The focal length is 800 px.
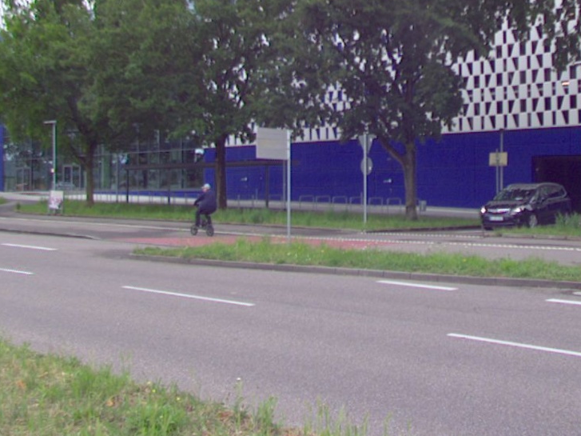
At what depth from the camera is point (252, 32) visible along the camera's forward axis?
33186 mm

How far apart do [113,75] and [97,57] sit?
3.55 feet

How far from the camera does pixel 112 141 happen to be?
49.2 m

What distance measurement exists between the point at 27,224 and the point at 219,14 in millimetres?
12463

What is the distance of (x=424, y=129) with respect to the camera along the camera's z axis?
105 ft

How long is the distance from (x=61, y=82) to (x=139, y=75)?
9.39m

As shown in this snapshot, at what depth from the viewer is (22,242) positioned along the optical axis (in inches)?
1017

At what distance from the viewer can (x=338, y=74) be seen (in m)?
27.9

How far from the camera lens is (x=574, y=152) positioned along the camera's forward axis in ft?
132

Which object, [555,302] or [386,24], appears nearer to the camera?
[555,302]

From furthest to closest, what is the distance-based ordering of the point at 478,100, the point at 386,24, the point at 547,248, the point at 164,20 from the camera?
the point at 478,100
the point at 164,20
the point at 386,24
the point at 547,248

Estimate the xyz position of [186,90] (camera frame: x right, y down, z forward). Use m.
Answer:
(-4.79, -5.80, 37.28)

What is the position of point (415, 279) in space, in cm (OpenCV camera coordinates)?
(214, 102, 1363)

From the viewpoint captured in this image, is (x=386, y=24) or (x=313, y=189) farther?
(x=313, y=189)

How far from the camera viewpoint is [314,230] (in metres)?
28.0

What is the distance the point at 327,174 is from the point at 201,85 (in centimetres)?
1358

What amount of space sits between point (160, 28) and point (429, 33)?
13.4 m

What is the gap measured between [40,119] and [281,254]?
31995mm

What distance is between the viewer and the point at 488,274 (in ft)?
44.3

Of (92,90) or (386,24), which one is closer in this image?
(386,24)

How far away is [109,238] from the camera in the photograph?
89.4ft

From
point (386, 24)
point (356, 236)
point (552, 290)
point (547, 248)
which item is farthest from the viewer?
point (386, 24)

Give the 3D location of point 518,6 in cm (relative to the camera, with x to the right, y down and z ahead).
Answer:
(917, -826, 3106)
